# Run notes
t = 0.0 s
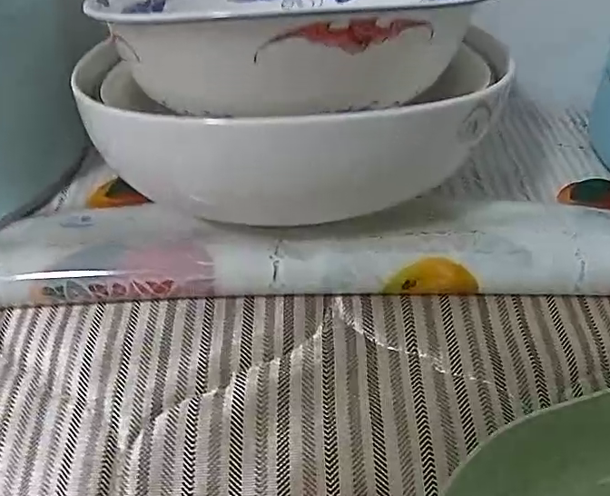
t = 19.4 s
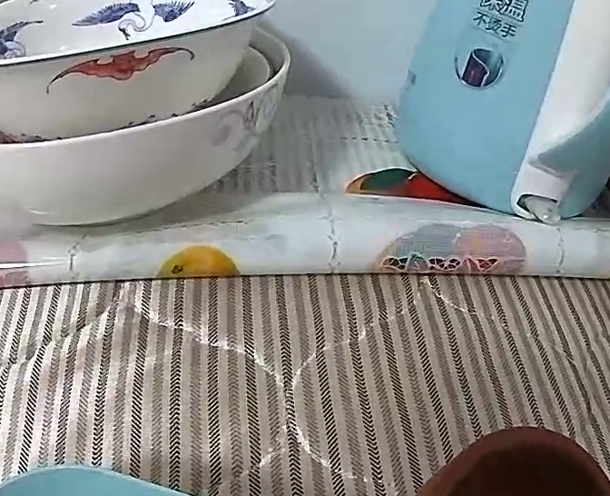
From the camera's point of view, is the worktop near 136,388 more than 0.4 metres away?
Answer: nope
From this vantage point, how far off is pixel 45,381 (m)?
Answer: ~0.218 metres
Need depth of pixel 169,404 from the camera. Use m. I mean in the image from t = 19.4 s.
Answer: ~0.215 metres
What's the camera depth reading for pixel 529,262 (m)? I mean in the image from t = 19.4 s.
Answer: ~0.277 metres
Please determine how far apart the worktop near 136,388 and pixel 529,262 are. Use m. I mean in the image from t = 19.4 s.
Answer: ~0.202 metres
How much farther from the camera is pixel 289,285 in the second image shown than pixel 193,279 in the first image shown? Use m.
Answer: 0.055 metres
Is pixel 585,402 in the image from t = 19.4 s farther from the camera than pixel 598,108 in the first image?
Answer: nope
